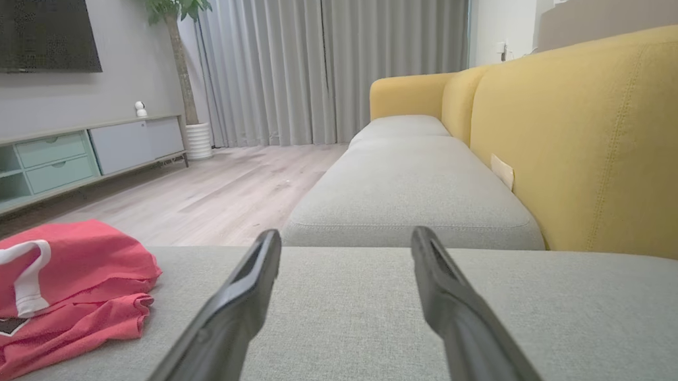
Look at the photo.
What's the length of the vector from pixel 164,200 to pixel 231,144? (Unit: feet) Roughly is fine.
7
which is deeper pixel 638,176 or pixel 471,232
pixel 471,232
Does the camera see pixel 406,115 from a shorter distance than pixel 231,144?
Yes.
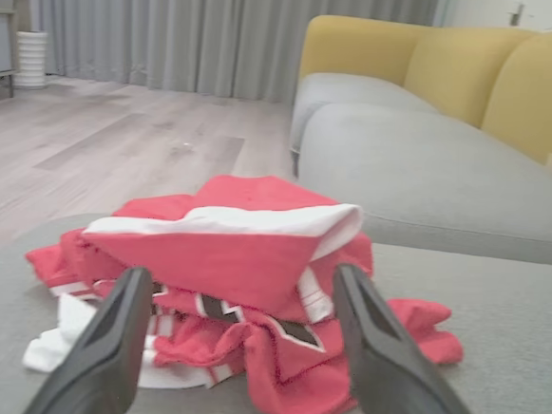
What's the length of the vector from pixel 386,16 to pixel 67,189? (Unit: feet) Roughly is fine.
10
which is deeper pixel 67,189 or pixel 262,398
pixel 67,189
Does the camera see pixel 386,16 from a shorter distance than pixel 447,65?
No.
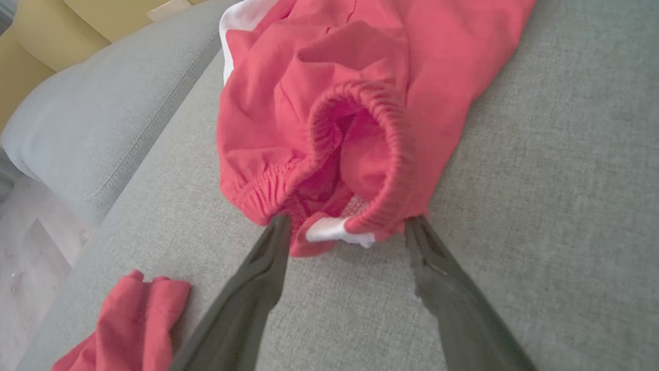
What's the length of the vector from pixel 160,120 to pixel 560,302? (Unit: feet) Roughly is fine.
2
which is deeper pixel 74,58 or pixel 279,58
pixel 74,58
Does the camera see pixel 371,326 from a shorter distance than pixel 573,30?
Yes.
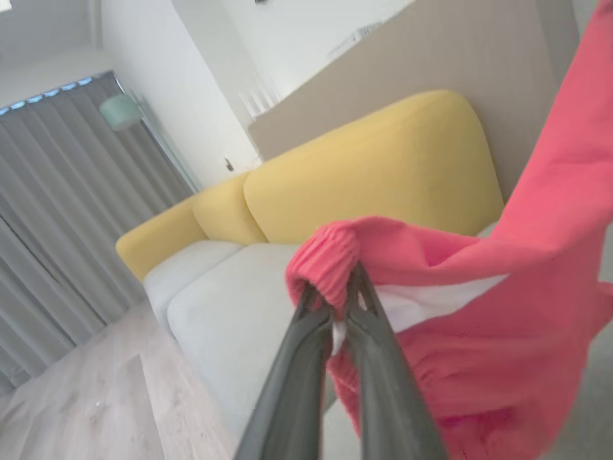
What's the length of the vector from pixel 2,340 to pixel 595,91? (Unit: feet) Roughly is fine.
13
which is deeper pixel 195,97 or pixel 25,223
pixel 25,223
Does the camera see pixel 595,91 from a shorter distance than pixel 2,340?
Yes.
